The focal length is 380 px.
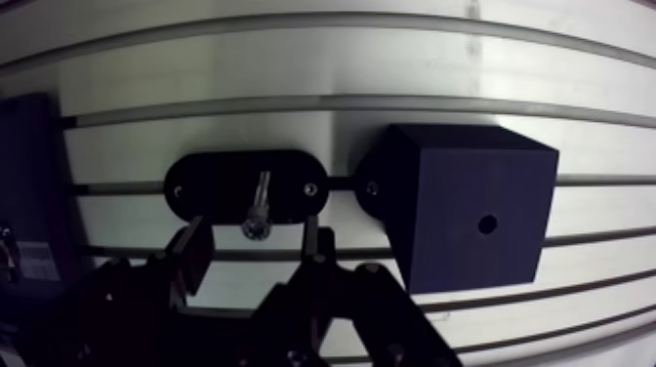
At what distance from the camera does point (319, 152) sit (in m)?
0.227

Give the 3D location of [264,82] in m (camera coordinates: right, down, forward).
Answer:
(-0.035, -0.065, 0.211)

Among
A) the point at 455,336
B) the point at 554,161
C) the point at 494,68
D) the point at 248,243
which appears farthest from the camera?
the point at 455,336

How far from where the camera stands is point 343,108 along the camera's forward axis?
0.222 m

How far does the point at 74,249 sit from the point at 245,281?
140 millimetres

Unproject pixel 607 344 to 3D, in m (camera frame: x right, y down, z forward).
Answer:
(0.300, 0.159, 0.288)

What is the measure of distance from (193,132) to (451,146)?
15.2 cm

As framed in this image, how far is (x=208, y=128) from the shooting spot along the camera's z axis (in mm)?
221

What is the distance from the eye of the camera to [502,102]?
0.221 m

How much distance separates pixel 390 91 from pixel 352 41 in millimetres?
37

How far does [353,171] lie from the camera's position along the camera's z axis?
23.1 cm

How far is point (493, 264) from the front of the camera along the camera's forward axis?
0.174m

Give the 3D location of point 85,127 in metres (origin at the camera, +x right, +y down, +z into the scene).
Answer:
(-0.165, -0.046, 0.217)

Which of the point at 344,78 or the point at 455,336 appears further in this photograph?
the point at 455,336

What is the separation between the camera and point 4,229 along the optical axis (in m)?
0.232

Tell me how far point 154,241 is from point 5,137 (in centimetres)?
15.4

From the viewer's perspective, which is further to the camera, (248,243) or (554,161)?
(248,243)

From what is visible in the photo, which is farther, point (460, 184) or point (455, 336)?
point (455, 336)

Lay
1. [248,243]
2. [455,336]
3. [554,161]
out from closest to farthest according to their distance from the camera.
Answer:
[554,161]
[248,243]
[455,336]

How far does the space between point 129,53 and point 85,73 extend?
0.124 ft

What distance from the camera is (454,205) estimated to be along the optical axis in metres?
0.163

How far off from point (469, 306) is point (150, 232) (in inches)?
9.68

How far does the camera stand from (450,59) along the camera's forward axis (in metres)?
0.207
